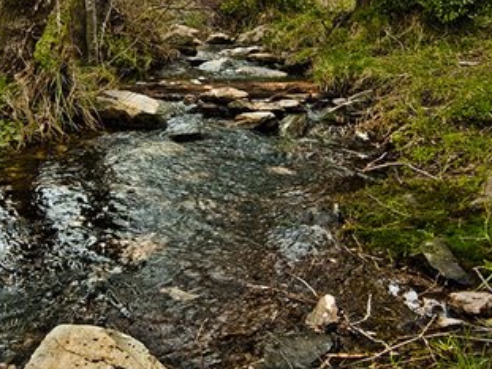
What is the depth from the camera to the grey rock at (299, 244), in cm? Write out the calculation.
Opposite edges: (275, 251), (333, 235)
Actual size across the line of sight ≈ 34.9 cm
Size in pixels = √((333 − 275)² + (251 − 235)²) = 60 px
Focal length ≈ 590 px
Distance = focal length × actual size / size in pixels = 590 × 34.9 / 60 = 343.2 cm
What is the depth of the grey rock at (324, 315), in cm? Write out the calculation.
Opposite edges: (323, 295), (323, 331)
Actual size across the line of sight ≈ 16.4 cm
Size in pixels = 331 − 295 = 36 px
Distance = focal length × actual size / size in pixels = 590 × 16.4 / 36 = 268.8 cm
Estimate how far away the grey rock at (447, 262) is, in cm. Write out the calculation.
Opposite edges: (429, 240), (467, 287)
Actual size across the line of sight ≈ 29.2 cm
Size in pixels = √((467 − 429)² + (287 − 240)²) = 60 px
Distance = focal length × actual size / size in pixels = 590 × 29.2 / 60 = 287.1 cm
